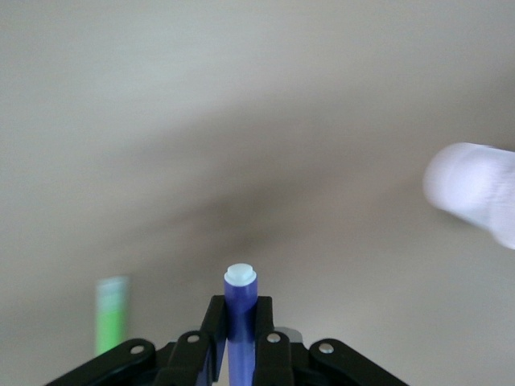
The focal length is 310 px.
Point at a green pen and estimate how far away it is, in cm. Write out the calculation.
Pixel: (111, 289)
Endpoints: (97, 315), (127, 316)
Size in the image = sqrt((127 - 97)^2 + (316 - 315)^2) = 30 px
True size: about 3.3 cm
Depth = focal length * true size / size in the image = 310 * 3.3 / 30 = 34.1 cm
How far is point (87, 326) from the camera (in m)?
0.338
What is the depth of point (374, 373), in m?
0.095
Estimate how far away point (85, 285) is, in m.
0.322
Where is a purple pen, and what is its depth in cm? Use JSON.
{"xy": [240, 277], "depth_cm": 14.5}
